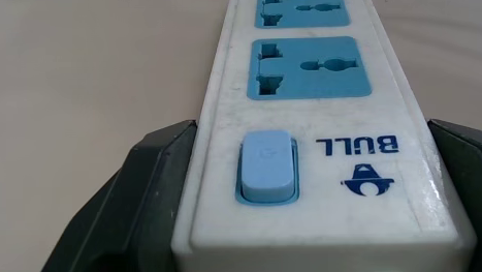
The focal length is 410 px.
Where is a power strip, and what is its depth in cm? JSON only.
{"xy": [322, 210], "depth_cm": 7.9}
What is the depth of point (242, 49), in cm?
13.3
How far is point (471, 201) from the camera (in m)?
0.08
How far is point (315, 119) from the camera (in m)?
0.10
